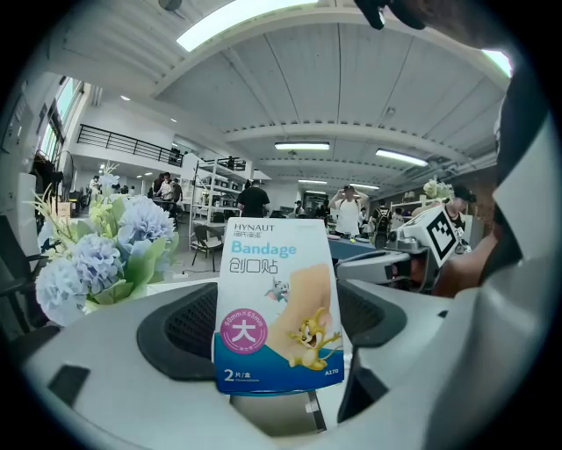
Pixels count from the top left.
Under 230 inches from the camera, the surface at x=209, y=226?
yes

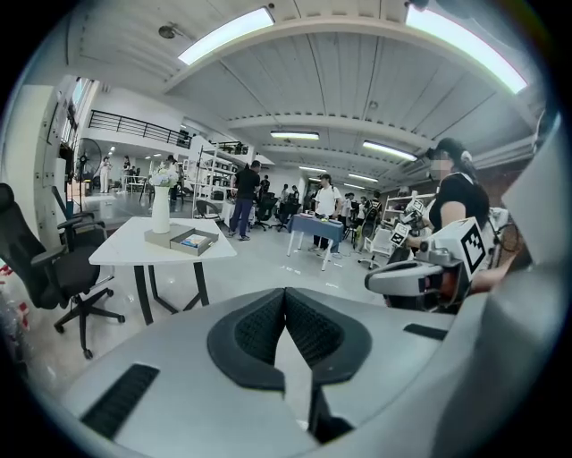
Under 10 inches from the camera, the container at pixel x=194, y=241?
no

